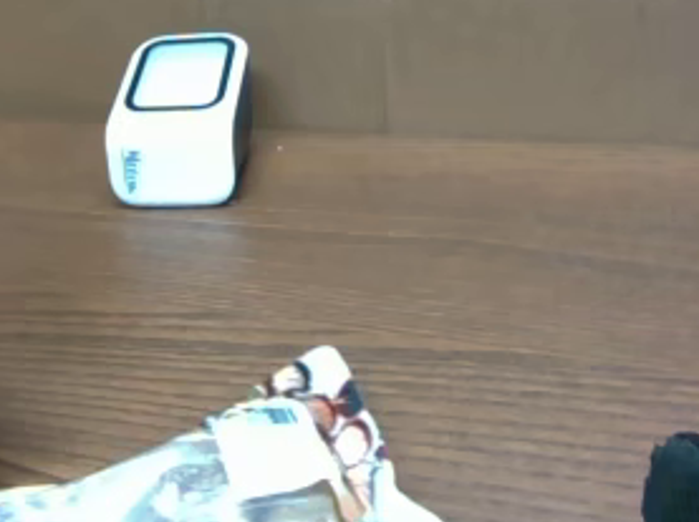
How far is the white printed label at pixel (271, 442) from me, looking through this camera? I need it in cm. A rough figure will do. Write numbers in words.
thirty-one centimetres

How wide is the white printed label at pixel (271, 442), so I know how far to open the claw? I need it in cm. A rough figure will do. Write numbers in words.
four centimetres

